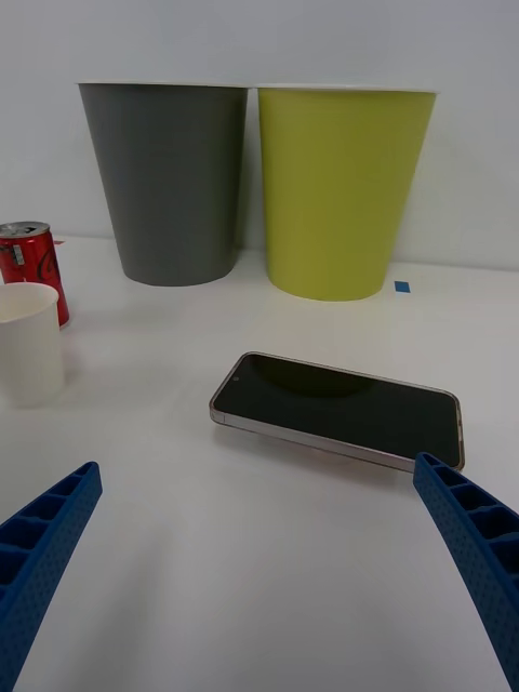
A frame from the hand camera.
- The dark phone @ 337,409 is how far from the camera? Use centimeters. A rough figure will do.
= 28
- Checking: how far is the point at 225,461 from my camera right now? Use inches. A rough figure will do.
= 12
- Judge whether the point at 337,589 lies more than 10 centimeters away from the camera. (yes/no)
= Yes
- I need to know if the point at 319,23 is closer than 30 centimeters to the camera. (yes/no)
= No
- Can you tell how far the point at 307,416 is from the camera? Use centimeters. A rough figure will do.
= 28
